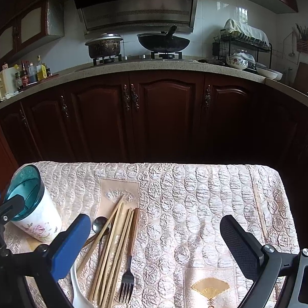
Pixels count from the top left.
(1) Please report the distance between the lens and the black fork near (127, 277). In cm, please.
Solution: 20.9
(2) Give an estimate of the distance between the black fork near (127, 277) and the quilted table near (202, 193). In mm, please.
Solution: 240
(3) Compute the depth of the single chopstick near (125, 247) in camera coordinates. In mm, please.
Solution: 258
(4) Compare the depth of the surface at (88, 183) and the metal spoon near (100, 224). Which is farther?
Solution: surface at (88, 183)
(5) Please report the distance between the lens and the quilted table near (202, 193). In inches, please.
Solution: 13.1
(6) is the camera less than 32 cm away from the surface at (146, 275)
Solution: Yes
